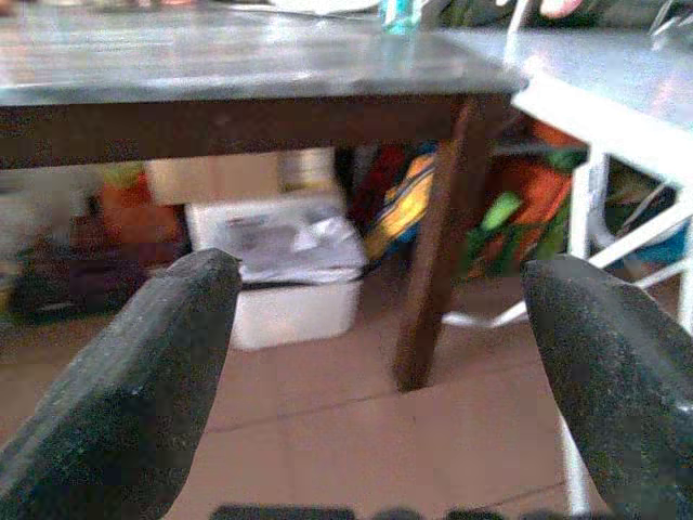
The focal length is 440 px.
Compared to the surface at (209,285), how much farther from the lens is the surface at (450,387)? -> 91.7 cm
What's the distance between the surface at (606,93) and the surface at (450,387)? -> 70.3 cm
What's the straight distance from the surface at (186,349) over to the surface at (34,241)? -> 115.1 cm
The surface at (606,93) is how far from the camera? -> 49.0 cm
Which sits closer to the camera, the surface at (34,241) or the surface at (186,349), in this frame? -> the surface at (186,349)
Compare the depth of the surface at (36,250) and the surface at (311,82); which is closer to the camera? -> the surface at (311,82)
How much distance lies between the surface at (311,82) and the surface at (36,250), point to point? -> 87.1 cm
